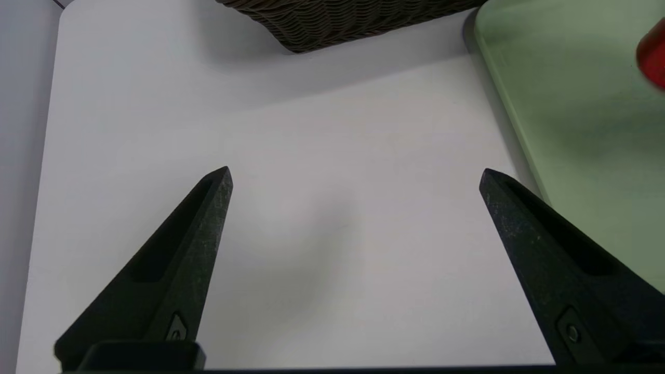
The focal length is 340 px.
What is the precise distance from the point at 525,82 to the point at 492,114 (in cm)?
4.0

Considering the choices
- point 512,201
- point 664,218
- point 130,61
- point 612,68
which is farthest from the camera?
point 130,61

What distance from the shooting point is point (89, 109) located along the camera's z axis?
0.340m

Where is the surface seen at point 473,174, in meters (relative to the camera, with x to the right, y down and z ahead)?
(0.110, -0.012, 0.259)

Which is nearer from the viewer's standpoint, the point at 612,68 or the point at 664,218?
the point at 664,218

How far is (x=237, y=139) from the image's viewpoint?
302 millimetres

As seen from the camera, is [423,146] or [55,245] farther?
[55,245]

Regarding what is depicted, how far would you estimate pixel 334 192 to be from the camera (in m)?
0.272

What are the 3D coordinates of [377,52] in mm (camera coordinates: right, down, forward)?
(42, -126, 309)

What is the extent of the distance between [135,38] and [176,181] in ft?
0.617

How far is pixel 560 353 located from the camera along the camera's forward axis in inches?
3.20

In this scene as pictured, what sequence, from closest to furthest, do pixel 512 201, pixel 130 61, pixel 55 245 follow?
pixel 512 201
pixel 55 245
pixel 130 61

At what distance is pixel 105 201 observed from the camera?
0.302 meters

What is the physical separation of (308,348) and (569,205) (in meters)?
0.214

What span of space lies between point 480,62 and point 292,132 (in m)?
0.175

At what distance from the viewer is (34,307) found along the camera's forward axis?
0.279 m

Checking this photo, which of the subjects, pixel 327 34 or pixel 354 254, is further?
pixel 327 34

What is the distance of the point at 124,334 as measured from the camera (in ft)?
0.196

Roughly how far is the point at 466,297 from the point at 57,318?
0.323m

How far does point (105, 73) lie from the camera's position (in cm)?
35.4

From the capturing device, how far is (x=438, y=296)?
235 mm

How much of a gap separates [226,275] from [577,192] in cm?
27.2

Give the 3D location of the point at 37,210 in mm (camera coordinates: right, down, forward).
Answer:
(-276, 20, 310)
